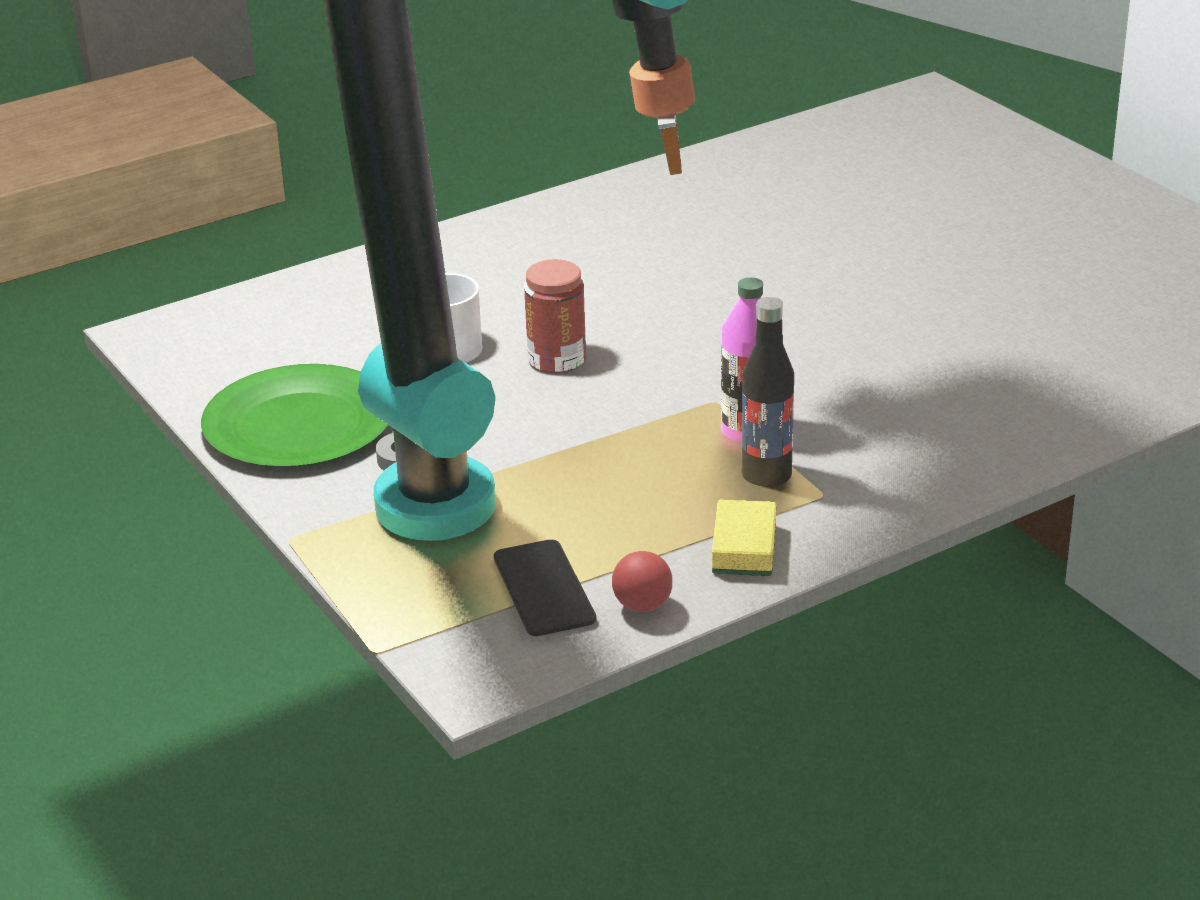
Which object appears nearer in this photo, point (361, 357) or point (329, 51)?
point (361, 357)

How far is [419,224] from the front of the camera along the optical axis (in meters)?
2.311

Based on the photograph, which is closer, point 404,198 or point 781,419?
point 404,198

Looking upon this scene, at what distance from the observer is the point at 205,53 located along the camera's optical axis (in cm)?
580.2

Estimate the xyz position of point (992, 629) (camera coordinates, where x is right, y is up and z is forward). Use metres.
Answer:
(0.683, -0.312, 3.798)

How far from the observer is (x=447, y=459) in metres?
2.483

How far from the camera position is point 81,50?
5.658 m

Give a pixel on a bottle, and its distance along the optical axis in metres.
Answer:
[768, 401], 2.517 metres

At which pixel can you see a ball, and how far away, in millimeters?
(642, 581), 2344 millimeters

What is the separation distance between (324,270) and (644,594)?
0.935 meters

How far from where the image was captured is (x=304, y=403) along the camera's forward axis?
276.2 centimetres

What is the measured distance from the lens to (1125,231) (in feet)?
10.176

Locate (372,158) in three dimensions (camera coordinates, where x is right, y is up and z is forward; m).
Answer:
(-0.235, 0.301, 2.257)

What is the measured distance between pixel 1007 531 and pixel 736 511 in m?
1.671

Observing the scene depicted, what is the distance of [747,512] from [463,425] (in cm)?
33.7

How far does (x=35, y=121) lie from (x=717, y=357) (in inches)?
112.43

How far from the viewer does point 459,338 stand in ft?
9.253

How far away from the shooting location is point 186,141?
16.620 feet

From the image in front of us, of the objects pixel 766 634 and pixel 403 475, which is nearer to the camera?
pixel 403 475
